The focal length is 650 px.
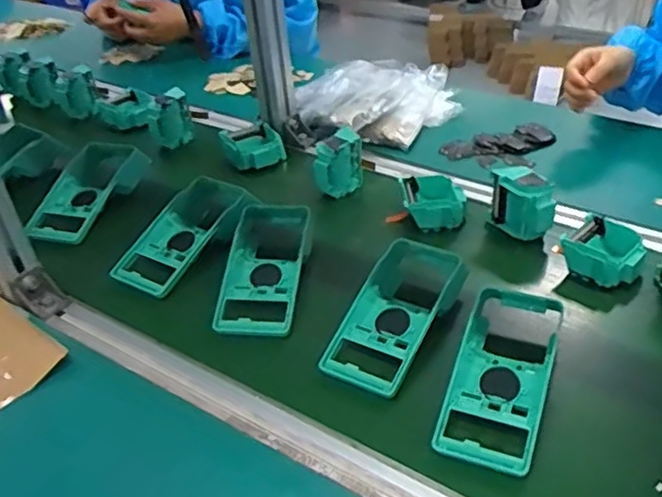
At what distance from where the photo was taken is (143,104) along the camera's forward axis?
1129mm

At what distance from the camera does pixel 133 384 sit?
0.635m

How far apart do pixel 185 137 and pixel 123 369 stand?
1.712 ft

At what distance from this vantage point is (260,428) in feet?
1.885

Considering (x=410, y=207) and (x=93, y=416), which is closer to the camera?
(x=93, y=416)

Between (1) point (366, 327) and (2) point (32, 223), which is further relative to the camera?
(2) point (32, 223)

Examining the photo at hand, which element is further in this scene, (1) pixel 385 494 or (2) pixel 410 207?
(2) pixel 410 207

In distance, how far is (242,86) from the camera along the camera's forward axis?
1255mm

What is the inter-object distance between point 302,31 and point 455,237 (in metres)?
0.798

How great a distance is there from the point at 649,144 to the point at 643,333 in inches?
20.49

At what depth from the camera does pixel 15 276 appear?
0.726m

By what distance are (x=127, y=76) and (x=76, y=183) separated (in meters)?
0.573

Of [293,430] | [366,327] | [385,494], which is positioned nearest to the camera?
[385,494]

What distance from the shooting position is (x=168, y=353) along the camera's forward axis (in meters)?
0.668

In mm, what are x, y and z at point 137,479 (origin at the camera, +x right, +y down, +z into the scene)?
(-168, 201, 577)

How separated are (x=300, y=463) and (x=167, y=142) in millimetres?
665

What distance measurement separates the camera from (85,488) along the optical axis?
582mm

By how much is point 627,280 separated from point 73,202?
70.2cm

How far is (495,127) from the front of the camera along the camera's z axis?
3.471 feet

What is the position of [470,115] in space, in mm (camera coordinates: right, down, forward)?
(233, -222, 1076)

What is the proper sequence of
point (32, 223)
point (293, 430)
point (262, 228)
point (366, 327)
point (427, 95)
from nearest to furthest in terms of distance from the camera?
point (293, 430) < point (366, 327) < point (262, 228) < point (32, 223) < point (427, 95)

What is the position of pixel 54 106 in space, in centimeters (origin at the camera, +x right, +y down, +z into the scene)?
(-51.8, -26.7, 126.2)

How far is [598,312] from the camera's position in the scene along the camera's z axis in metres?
0.682
